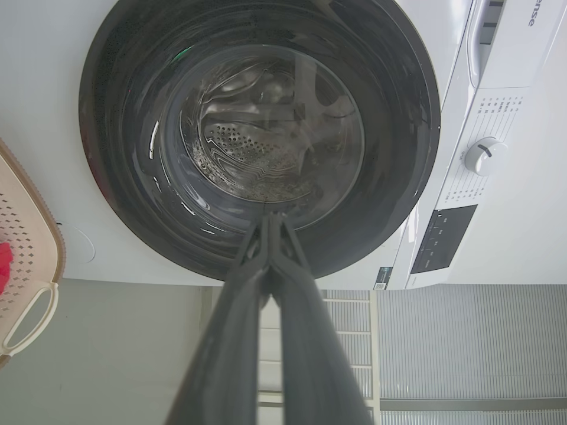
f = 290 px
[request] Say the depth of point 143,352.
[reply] Its depth is about 106cm.
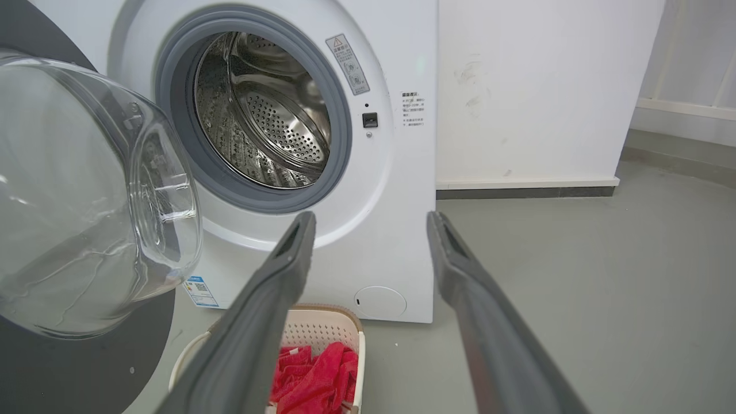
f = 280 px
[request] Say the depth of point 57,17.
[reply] Its depth is about 41cm.
